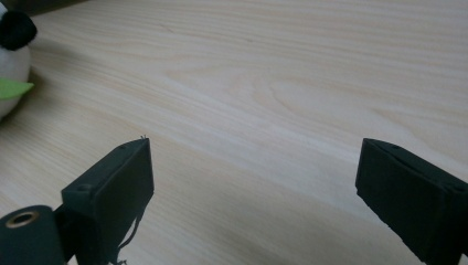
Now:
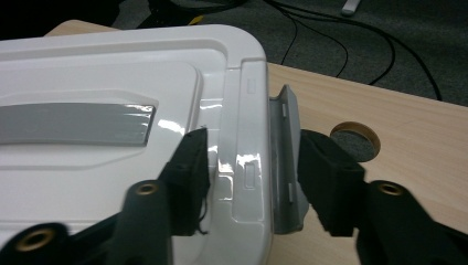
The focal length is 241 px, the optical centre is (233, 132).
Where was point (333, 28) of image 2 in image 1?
out of view
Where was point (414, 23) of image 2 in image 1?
out of view
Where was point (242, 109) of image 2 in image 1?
out of view
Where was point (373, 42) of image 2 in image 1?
out of view
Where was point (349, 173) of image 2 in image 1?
on the gripper
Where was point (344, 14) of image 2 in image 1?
out of view
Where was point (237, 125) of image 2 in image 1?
out of view
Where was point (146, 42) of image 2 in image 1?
out of view
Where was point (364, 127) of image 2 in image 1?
out of view
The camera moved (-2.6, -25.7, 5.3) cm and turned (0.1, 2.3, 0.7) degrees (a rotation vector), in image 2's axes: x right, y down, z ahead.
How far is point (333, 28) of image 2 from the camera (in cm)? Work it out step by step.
Same point in image 1: out of view, so can't triangulate
Estimated depth ≈ 130.2 cm
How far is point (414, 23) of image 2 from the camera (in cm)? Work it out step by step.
Same point in image 1: out of view, so can't triangulate
Estimated depth ≈ 125.2 cm
